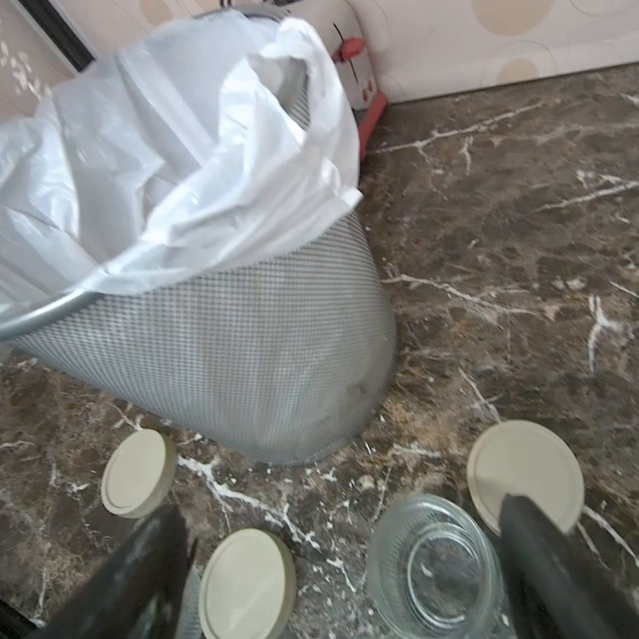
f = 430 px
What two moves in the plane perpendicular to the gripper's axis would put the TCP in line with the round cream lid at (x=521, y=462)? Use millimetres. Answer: right 131 and down 169
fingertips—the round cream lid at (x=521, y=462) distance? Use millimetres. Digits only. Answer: 270
